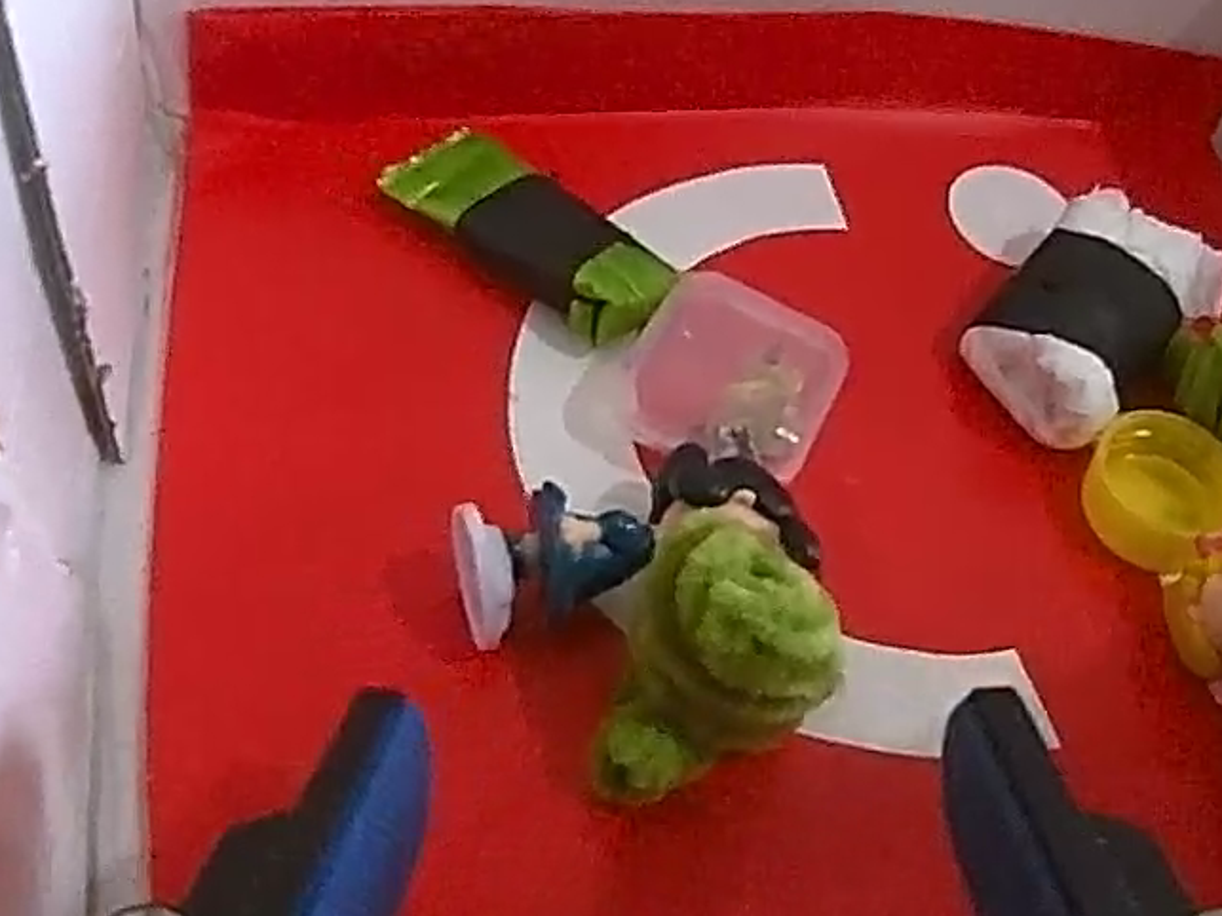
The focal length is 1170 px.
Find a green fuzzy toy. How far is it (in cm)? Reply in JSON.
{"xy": [730, 629], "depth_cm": 13.7}
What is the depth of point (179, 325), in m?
0.19
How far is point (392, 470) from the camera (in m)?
0.18
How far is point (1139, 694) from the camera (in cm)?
18.1
